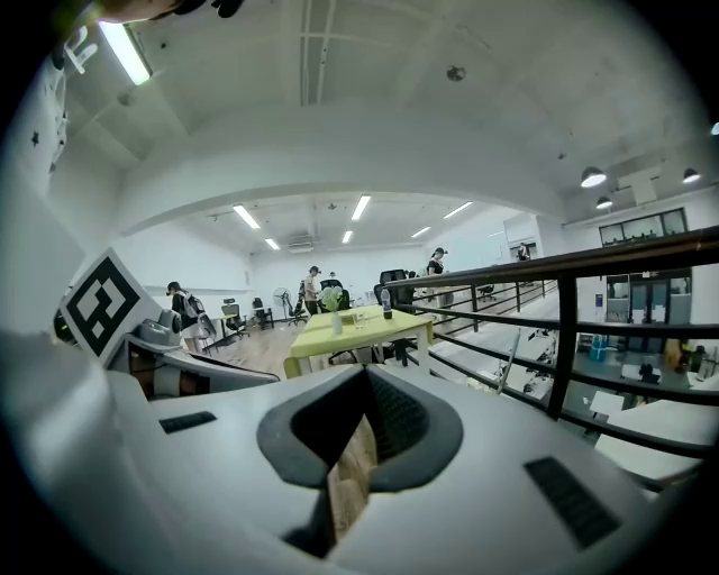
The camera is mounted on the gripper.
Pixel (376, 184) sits 182cm from the camera.
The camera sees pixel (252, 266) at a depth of 556cm.
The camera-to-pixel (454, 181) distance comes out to 200cm.
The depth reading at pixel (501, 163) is 207cm.
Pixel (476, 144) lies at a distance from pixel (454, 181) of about 87cm.
